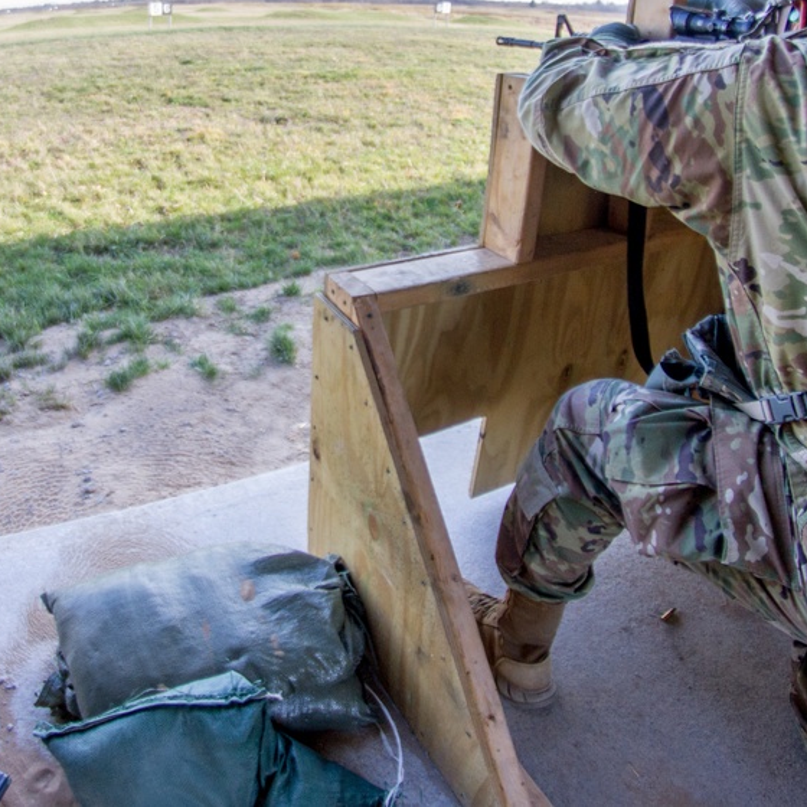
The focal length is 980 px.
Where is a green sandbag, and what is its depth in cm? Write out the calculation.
Pixel: (218, 633)
Endpoints: (56, 624), (365, 639)
Apparent size = √((365 - 56)² + (639 - 624)²) = 309 px
Real size ≈ 48.7 cm
Depth = focal length × real size / apparent size = 980 × 48.7 / 309 = 154.5 cm
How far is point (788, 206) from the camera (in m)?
1.159
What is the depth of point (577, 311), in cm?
183.7
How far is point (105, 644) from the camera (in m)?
1.522
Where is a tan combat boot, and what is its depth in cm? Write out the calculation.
Pixel: (518, 643)
Endpoints: (503, 597), (539, 708)
Apparent size = √((539 - 503)² + (708 - 597)²) = 117 px
Real size ≈ 19.7 cm
Depth = focal length × real size / apparent size = 980 × 19.7 / 117 = 165.0 cm
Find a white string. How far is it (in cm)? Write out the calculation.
Pixel: (391, 752)
Endpoints: (368, 685), (398, 801)
Apparent size = √((398 - 368)² + (801 - 685)²) = 120 px
Real size ≈ 17.6 cm
Depth = focal length × real size / apparent size = 980 × 17.6 / 120 = 143.7 cm
